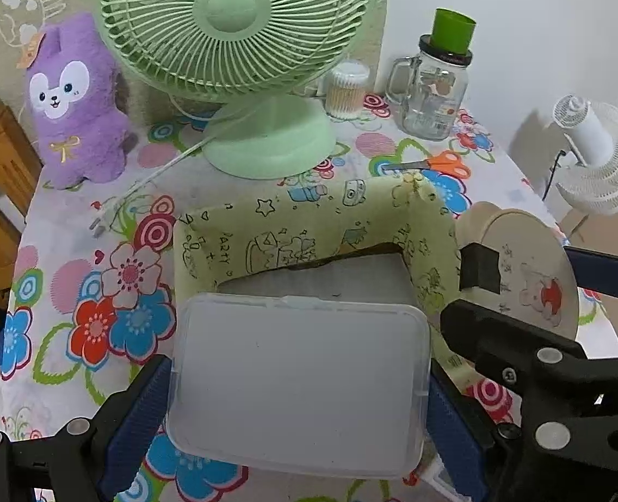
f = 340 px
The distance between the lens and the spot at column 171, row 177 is 38 centimetres.
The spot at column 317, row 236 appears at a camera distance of 27 centimetres.
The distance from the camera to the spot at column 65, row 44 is 26 centimetres.
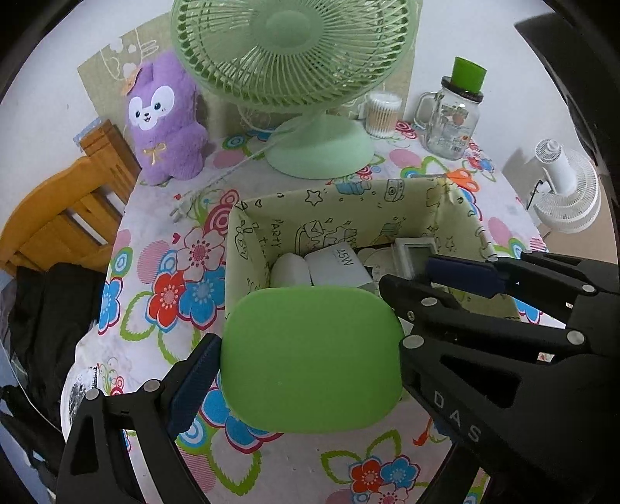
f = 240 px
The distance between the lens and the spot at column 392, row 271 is 23 centimetres.
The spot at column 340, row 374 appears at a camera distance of 10 centimetres.
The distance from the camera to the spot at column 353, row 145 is 32 centimetres.
